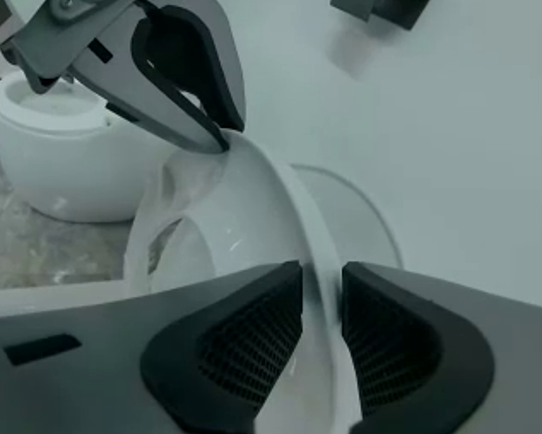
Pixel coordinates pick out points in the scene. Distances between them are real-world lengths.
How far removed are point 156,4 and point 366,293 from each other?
0.176m

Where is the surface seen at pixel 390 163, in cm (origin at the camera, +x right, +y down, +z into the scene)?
(21.2, -8.9, 41.9)

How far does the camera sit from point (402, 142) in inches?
15.46

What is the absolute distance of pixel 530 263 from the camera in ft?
0.829

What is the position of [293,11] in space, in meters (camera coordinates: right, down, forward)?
(0.043, -0.602, 0.603)

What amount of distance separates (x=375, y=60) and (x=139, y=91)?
1.516ft

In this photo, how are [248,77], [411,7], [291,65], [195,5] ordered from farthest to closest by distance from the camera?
[248,77] > [291,65] > [411,7] > [195,5]

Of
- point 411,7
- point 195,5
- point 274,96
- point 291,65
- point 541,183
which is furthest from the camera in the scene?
point 274,96

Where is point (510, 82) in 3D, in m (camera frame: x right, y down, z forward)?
(0.332, -0.167, 0.228)

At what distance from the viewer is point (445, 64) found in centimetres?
30.0

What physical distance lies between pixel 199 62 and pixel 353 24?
0.487 metres

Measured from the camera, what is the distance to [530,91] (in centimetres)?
20.8

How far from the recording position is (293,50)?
615 mm

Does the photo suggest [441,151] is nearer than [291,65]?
Yes

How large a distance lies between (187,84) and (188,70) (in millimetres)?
11

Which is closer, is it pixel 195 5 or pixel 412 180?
pixel 195 5

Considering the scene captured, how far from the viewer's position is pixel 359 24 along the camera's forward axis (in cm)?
42.3

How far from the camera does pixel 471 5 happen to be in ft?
0.772

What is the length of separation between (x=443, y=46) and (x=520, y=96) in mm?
155

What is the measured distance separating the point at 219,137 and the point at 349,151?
1.299 ft

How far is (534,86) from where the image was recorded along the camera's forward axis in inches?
7.96

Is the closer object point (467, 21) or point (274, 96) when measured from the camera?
point (467, 21)

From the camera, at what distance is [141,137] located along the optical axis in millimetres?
688
